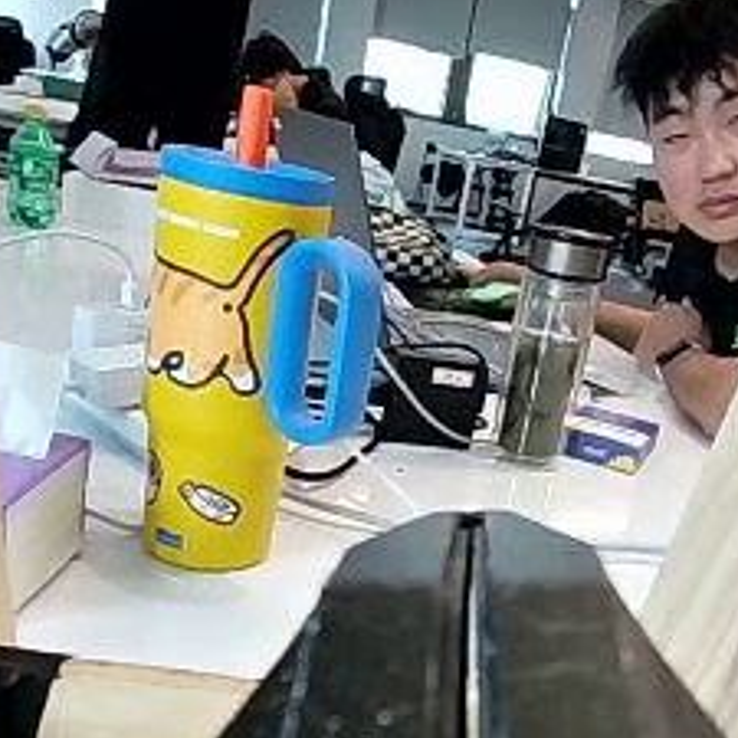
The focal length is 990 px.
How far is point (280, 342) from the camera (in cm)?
46.9
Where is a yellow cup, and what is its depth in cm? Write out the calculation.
Location: (247, 254)
Edges: (246, 566), (275, 167)
Size in pixels = √((275 − 246)² + (566 − 167)²) = 400 px
Real size ≈ 20.1 cm
Depth = focal length × real size ÷ size in pixels = 990 × 20.1 ÷ 400 = 49.7 cm
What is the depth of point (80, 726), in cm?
12.6
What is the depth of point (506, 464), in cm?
76.9
